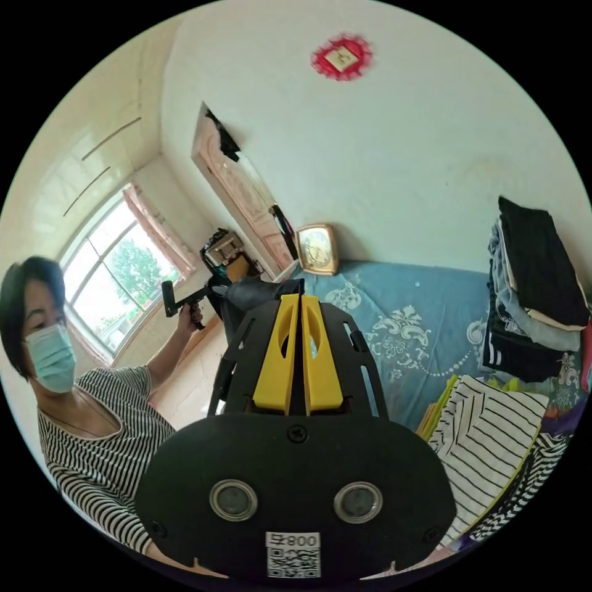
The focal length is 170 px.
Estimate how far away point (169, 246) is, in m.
2.791
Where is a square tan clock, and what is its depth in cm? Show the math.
Position in the image: (315, 243)
Edge pixels: (313, 224), (321, 274)
Apparent size = √((321 - 313)² + (274 - 224)²) = 51 px
Physical size ≈ 41.7 cm
Distance = focal length · physical size / apparent size = 170 · 41.7 / 51 = 139.0 cm
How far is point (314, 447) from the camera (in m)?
0.041
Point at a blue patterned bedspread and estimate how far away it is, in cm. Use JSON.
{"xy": [422, 327], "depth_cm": 64.7}
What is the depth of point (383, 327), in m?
0.771
